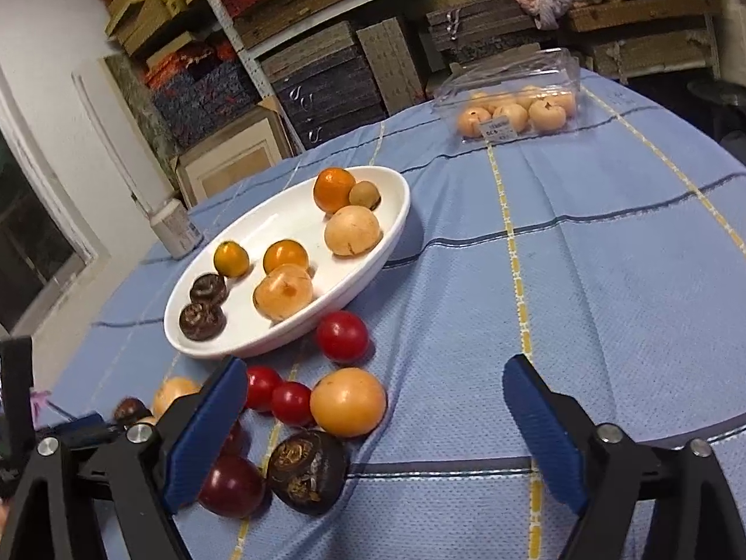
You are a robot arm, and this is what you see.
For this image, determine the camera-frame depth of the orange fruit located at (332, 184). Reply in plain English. From the lens, the orange fruit located at (332, 184) is about 34.5 centimeters away.
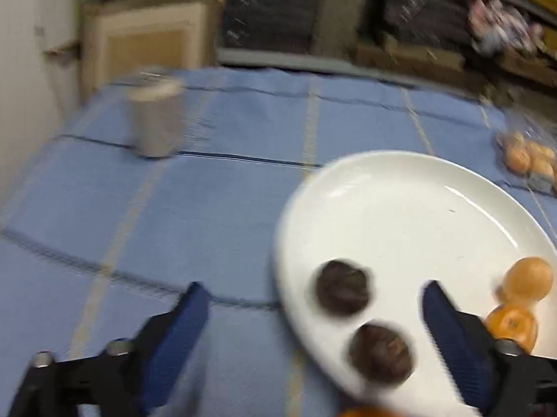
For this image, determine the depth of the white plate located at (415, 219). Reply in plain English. From the lens, the white plate located at (415, 219) is about 27.8 centimeters away.
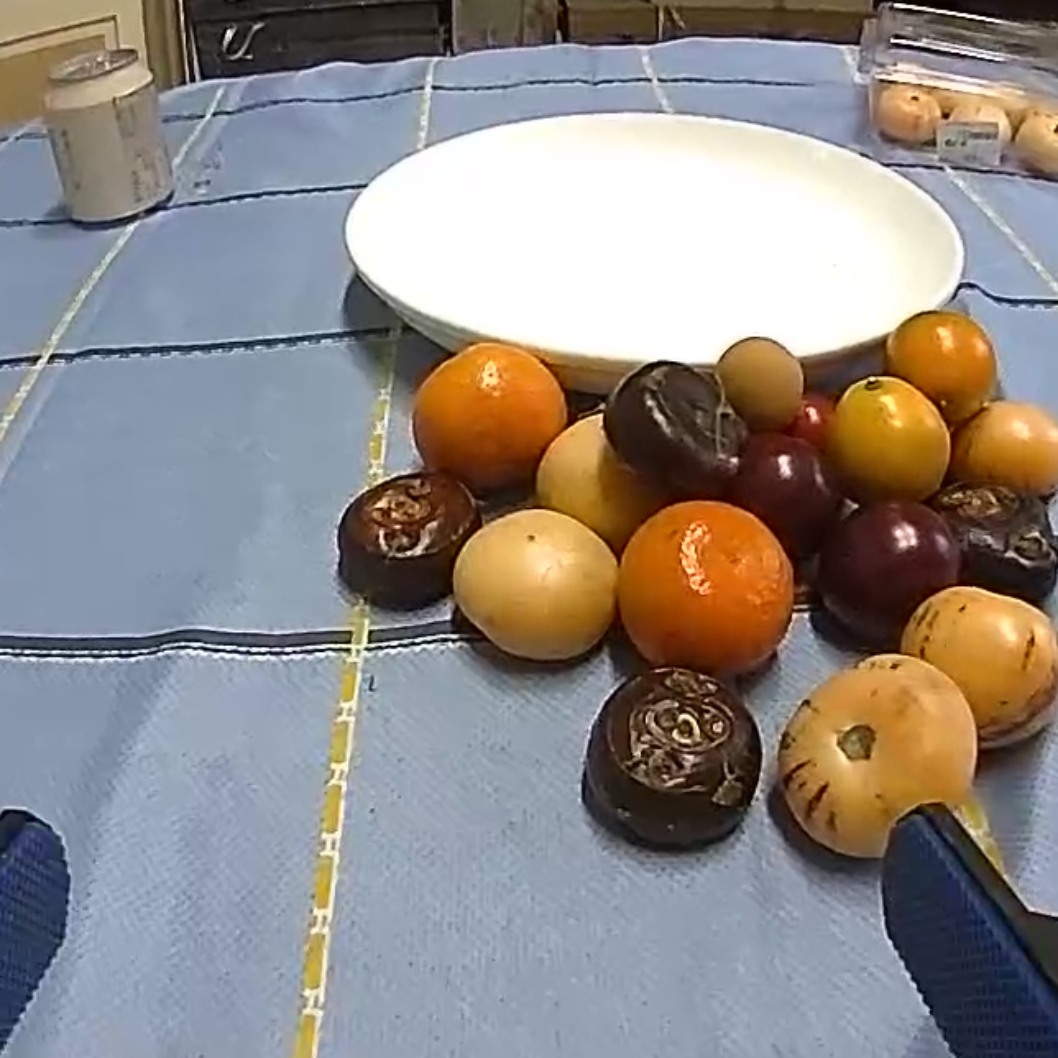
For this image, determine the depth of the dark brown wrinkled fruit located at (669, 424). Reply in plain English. From the lens, the dark brown wrinkled fruit located at (669, 424) is about 25.8 centimeters away.
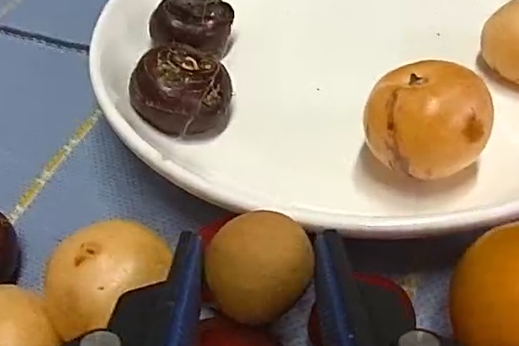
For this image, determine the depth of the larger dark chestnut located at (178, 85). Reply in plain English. From the lens, the larger dark chestnut located at (178, 85) is about 19.4 centimeters away.
